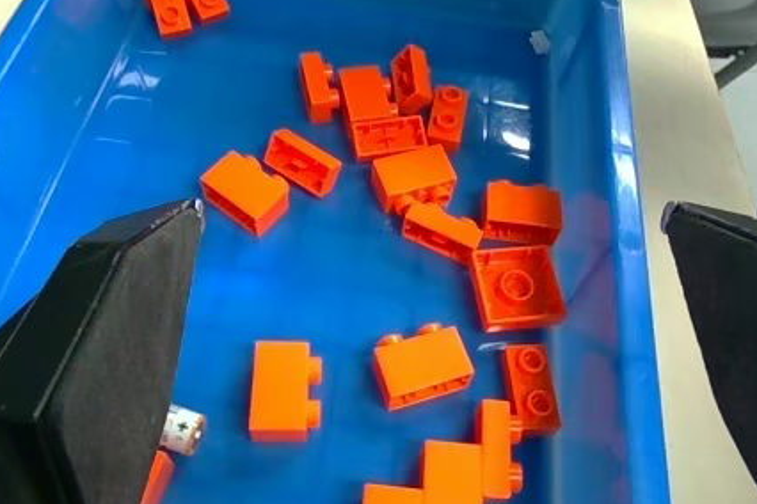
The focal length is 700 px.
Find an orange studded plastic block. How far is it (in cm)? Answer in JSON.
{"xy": [512, 279], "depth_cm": 25.4}
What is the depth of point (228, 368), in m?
0.236
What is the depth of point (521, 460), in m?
0.224
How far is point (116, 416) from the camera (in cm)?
7.1
